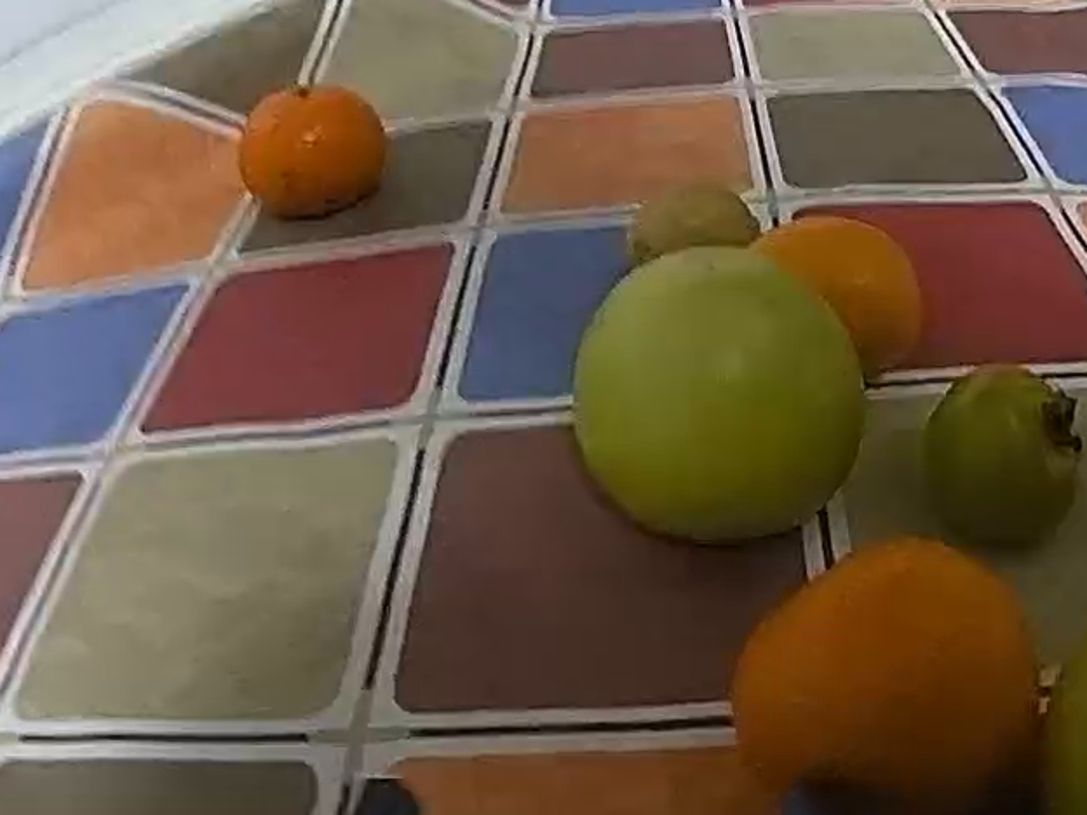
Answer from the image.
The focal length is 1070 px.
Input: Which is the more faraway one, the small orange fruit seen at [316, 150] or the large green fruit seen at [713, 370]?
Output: It's the small orange fruit.
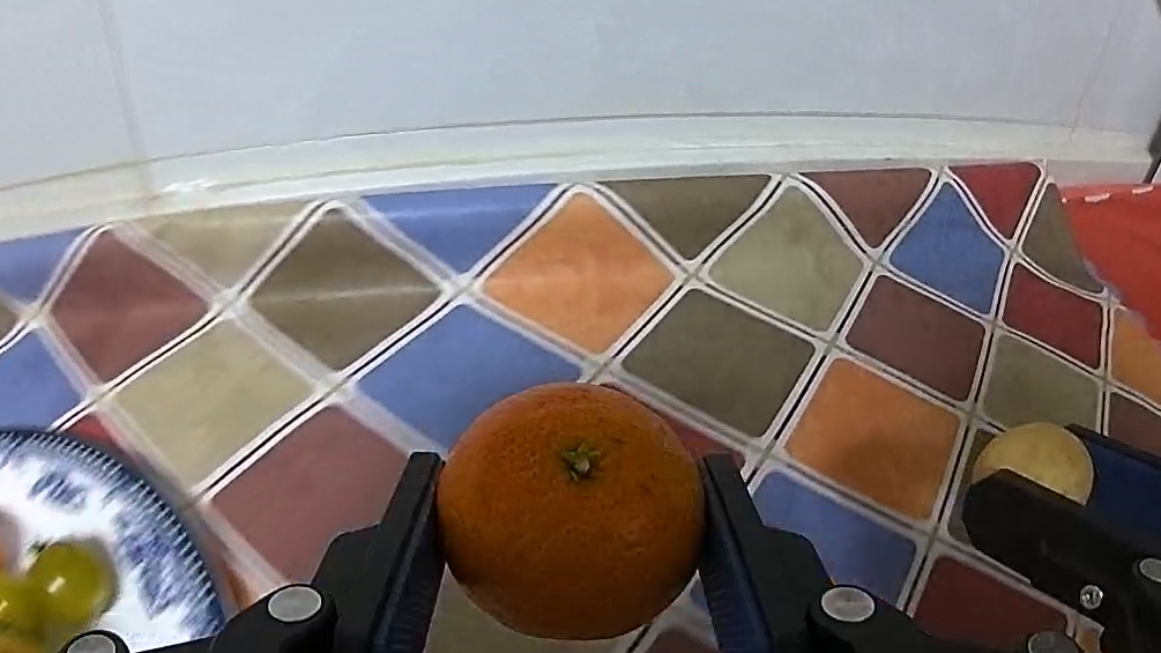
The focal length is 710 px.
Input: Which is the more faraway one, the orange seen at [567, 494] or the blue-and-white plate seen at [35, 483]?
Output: It's the blue-and-white plate.
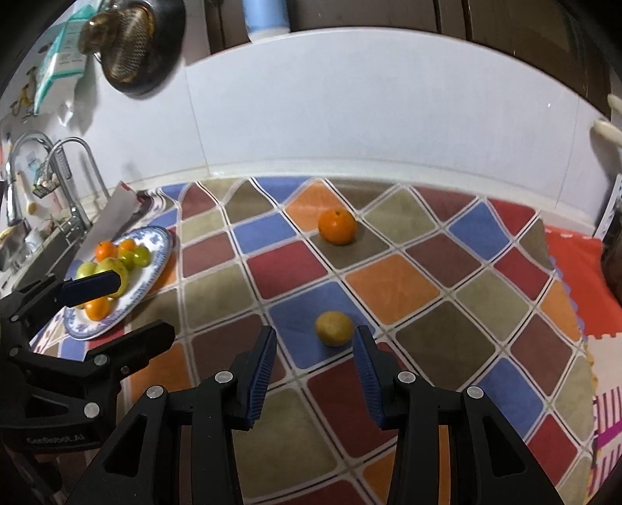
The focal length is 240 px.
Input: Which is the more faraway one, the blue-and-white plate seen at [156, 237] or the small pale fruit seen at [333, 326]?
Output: It's the blue-and-white plate.
